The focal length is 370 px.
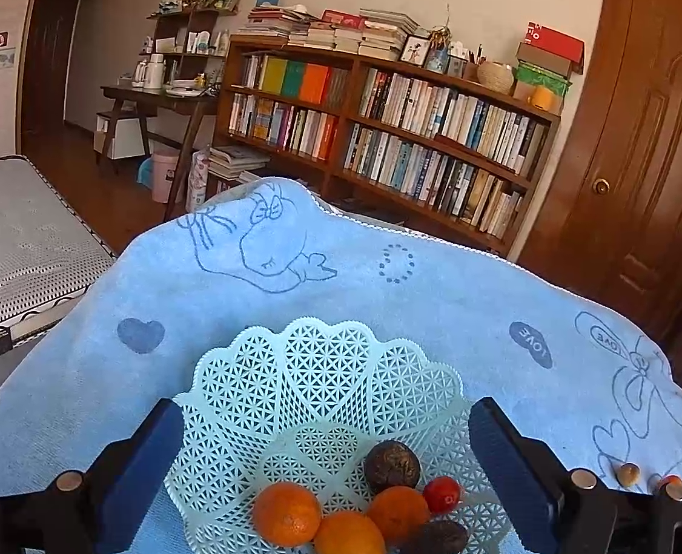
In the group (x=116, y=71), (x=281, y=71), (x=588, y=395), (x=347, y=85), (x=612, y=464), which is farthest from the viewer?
(x=116, y=71)

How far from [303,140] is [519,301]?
57.27 inches

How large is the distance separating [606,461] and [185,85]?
239.2cm

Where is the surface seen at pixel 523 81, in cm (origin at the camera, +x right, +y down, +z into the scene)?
(67.3, -72.7, 111.9)

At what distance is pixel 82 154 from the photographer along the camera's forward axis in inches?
107.62

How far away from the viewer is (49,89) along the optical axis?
3442 mm

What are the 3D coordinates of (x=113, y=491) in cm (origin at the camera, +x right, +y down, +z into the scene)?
(-5.0, 4.7, 6.1)

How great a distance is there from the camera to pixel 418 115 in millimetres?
1374

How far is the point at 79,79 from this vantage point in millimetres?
3385

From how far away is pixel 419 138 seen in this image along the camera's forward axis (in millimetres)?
1351

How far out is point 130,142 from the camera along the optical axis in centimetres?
255.6

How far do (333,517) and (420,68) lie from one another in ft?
4.805

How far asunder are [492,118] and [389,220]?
62.0 centimetres

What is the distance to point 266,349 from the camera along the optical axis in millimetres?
257

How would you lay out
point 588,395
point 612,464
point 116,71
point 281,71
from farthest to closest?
1. point 116,71
2. point 281,71
3. point 588,395
4. point 612,464

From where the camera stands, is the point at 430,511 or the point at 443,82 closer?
the point at 430,511

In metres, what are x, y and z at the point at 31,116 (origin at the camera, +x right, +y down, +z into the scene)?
(-4.064, -2.250, 3.328)

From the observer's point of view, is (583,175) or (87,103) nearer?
(583,175)

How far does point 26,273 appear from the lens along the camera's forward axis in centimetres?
77.5

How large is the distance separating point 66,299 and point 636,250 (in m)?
1.950

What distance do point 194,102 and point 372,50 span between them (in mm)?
997

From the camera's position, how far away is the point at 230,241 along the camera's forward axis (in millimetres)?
351

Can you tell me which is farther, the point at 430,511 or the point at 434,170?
the point at 434,170
